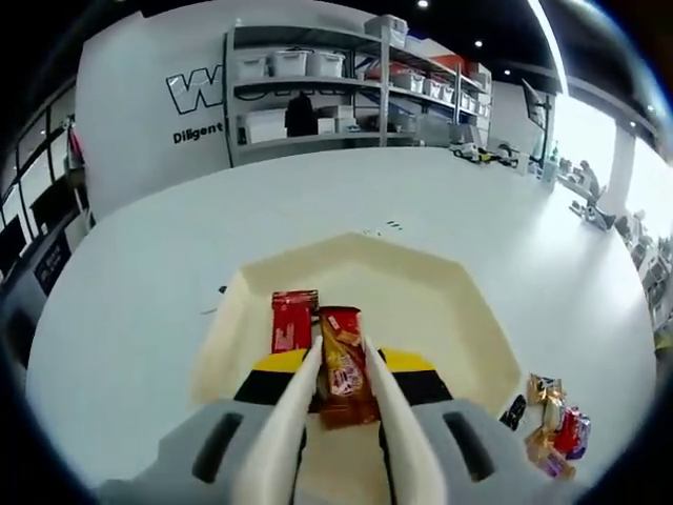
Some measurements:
**Question:** For this image, determine the depth of the red snack pack at x=292, y=321.
**Answer:** Approx. 6 inches

**Question:** Could you check which is nearer to the camera, the cream hexagonal tray at x=442, y=305 or point x=335, y=72?
**Answer:** The cream hexagonal tray at x=442, y=305

**Question:** How far does the camera sit from the orange-brown snack bar at x=343, y=365?
**Answer:** Approx. 4 inches

